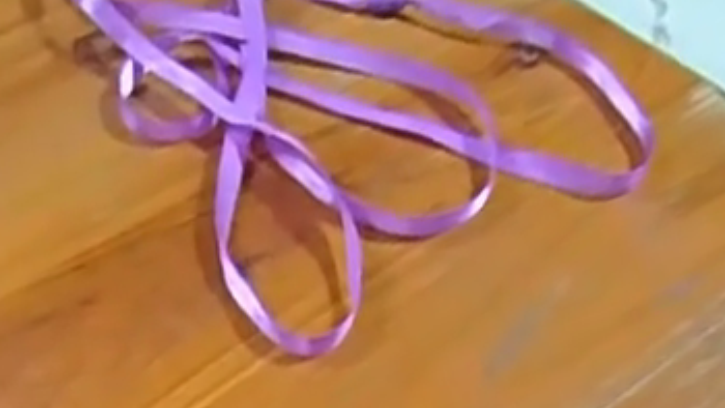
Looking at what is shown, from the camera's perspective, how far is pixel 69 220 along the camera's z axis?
1.452 ft

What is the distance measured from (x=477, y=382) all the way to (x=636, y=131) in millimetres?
137

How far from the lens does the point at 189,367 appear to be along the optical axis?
397 mm

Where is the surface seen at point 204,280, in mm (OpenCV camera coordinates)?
(-55, 26, 423)

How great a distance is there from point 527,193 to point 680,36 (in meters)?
0.198

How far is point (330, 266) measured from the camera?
0.427 metres

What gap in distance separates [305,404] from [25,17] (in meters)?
0.236

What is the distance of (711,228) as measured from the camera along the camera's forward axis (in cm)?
44.8

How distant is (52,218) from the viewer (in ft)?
1.454

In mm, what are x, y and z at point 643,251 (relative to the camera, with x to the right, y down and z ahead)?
(99, 17, 441)

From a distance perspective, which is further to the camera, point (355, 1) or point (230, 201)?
point (355, 1)

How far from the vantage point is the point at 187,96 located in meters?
0.481

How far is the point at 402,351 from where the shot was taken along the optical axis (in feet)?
1.316

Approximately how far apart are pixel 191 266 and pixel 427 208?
8.8 cm

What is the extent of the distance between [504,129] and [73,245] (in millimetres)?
171

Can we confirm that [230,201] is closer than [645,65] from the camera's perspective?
Yes

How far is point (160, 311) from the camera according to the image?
0.413 m

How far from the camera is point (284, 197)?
45.1cm

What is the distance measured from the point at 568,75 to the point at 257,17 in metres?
0.128

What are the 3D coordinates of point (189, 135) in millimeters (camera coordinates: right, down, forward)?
(-66, -26, 471)
